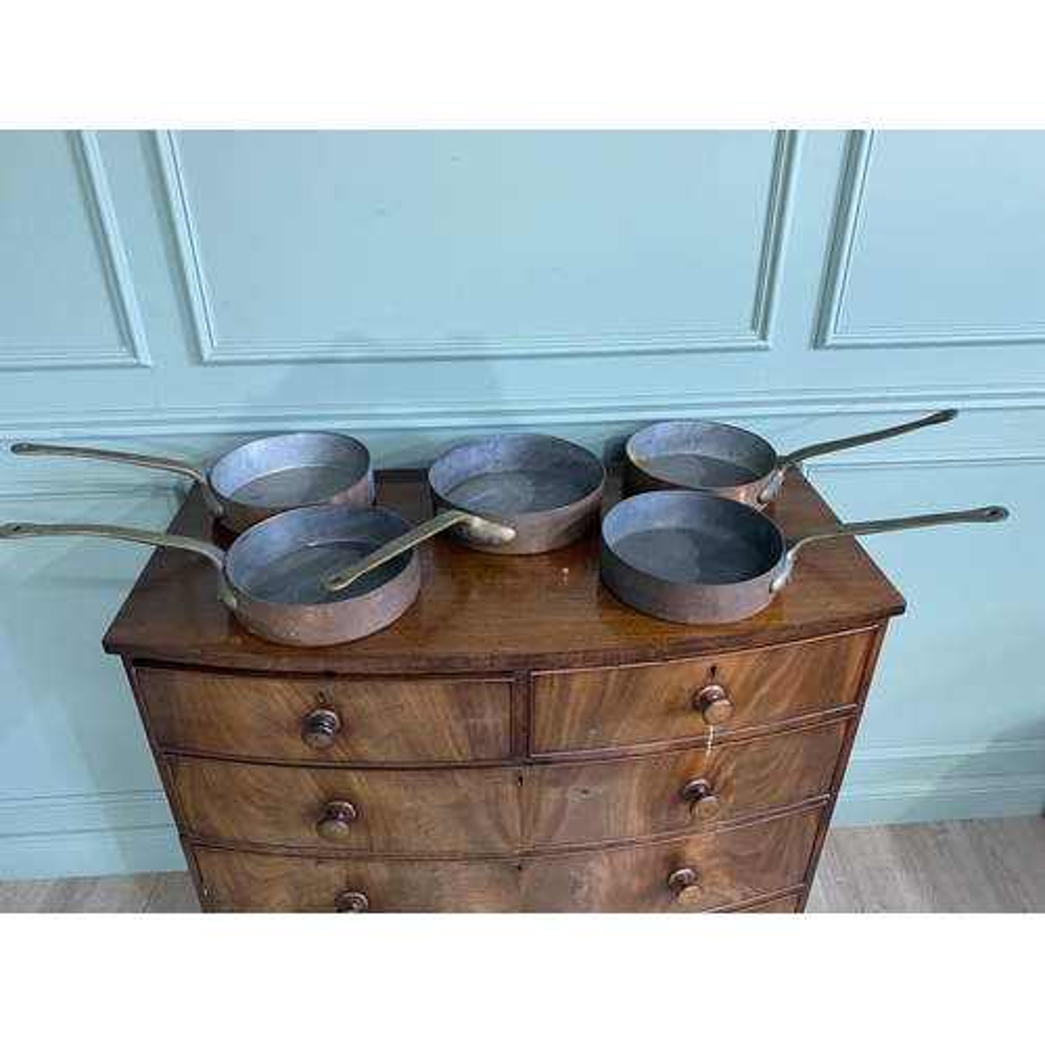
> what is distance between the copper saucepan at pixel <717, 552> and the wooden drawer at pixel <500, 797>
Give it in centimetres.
approximately 44.5 cm
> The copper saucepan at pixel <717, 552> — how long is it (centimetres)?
approximately 55.6 cm
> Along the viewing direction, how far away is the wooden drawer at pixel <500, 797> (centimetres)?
approximately 156.3 cm
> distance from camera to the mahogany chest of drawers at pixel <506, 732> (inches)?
approximately 59.6 in
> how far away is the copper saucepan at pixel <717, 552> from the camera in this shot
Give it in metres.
approximately 1.590 m
